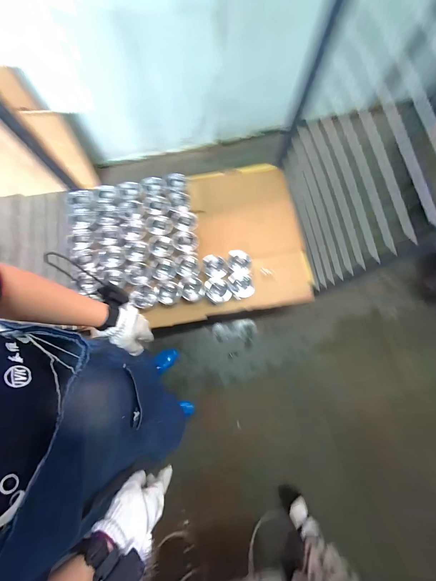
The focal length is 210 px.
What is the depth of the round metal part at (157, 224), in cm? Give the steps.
Endpoints: (145, 225), (173, 225)
True size ≈ 12.2 cm
Size in the image = 173 - 145 = 28 px
Depth = focal length · true size / size in the image = 210 · 12.2 / 28 = 91.5 cm
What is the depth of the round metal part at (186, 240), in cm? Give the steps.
Endpoints: (172, 242), (197, 242)
True size ≈ 10.8 cm
Size in the image = 197 - 172 = 25 px
Depth = focal length · true size / size in the image = 210 · 10.8 / 25 = 90.7 cm
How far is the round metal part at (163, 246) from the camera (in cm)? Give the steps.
Endpoints: (148, 247), (174, 247)
True size ≈ 11.0 cm
Size in the image = 174 - 148 = 26 px
Depth = focal length · true size / size in the image = 210 · 11.0 / 26 = 88.8 cm
